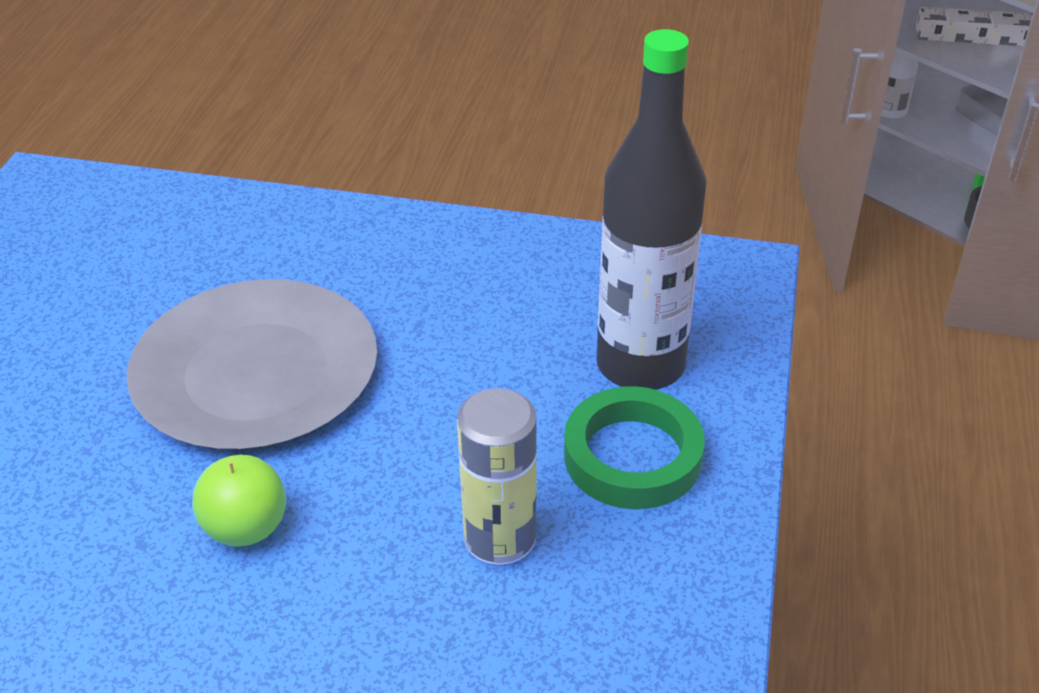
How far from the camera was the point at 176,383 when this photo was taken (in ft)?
3.44

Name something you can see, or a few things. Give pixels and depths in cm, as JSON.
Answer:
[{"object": "can", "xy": [497, 475], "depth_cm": 84.4}, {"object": "plate", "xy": [252, 363], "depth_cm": 106.7}]

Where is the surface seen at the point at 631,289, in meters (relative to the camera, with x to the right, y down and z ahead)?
(0.087, -0.044, 0.976)

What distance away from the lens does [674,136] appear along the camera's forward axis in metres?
0.91

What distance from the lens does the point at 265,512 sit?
2.950ft

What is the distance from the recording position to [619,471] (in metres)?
0.95

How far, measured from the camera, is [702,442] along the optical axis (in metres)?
0.97

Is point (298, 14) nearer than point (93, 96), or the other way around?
point (93, 96)

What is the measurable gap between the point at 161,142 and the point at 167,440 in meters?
1.55

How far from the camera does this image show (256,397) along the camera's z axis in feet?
3.40

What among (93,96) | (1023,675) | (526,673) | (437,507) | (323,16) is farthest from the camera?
(323,16)

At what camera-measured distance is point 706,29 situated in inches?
108.01

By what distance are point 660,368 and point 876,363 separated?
1035 millimetres

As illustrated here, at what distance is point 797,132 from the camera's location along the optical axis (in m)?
2.44

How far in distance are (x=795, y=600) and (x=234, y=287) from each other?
0.89 meters

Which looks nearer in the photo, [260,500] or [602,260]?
[260,500]

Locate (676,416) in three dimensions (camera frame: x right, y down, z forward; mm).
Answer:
(123, 55, 990)

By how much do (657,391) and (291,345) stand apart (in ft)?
1.04
